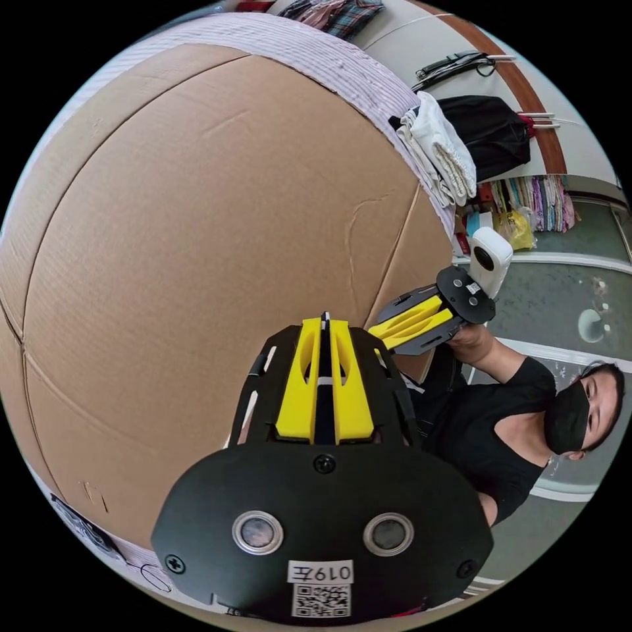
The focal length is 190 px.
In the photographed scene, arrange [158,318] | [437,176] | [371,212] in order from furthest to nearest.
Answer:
1. [437,176]
2. [371,212]
3. [158,318]

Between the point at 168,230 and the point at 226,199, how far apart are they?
0.323ft

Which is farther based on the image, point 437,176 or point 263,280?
point 437,176

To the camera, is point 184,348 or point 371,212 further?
point 371,212

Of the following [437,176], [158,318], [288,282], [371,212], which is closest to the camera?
[158,318]

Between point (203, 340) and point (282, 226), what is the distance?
215 mm

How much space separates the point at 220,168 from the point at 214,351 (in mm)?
295

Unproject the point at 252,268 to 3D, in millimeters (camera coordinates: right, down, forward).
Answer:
(-99, -79, 262)

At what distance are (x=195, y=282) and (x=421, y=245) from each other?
0.57 meters

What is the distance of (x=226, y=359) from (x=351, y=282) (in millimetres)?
262

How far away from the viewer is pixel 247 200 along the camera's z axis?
242mm

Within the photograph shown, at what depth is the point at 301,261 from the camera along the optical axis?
300 millimetres

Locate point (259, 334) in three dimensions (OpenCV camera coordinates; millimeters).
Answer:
(-91, 20, 278)

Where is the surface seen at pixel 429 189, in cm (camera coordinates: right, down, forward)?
(42.6, -50.6, 52.7)

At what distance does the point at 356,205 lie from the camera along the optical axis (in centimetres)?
34.4

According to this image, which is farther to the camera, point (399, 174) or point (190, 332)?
point (399, 174)

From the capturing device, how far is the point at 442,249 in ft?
1.84

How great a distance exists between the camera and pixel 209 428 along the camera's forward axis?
24.5cm

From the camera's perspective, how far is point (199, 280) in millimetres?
226

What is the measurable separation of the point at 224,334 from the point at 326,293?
0.18 metres

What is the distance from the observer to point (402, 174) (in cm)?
42.0

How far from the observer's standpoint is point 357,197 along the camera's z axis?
0.34 metres

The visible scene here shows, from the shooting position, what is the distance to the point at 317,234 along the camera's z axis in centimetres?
30.8
